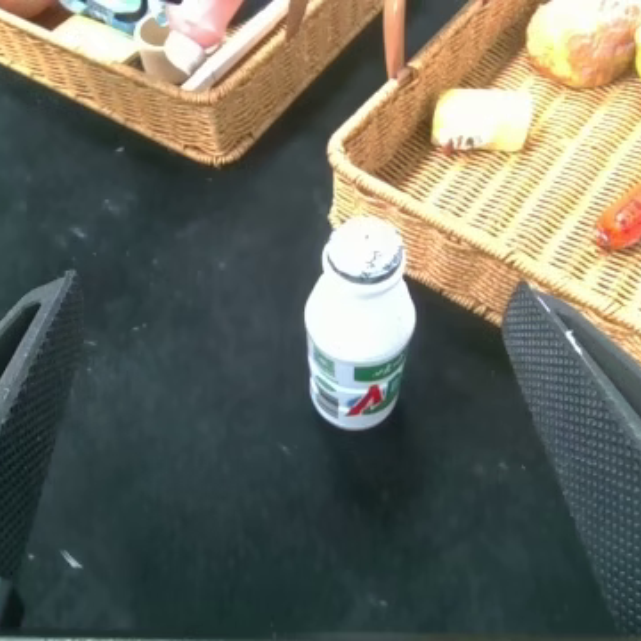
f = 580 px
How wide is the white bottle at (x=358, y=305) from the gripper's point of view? Maybe 0.049 metres.
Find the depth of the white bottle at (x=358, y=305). I'd estimate 0.244 metres.
